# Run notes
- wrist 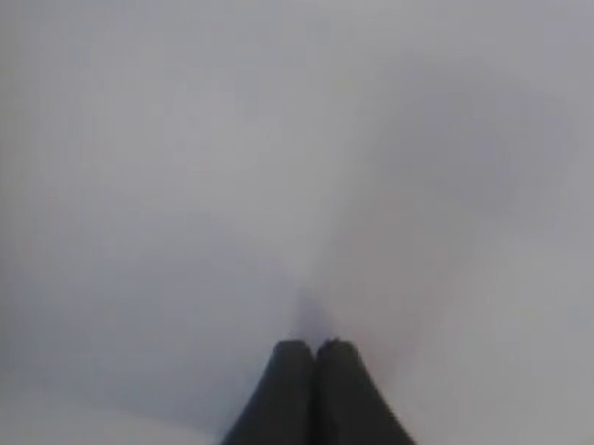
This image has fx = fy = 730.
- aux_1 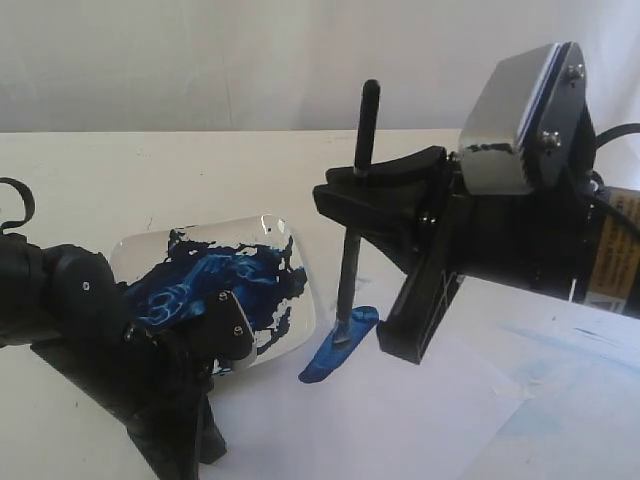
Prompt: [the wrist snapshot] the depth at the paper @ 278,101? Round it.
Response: 12cm

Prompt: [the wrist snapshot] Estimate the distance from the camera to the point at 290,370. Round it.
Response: 10cm

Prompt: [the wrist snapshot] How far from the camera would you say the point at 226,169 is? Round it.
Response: 12cm

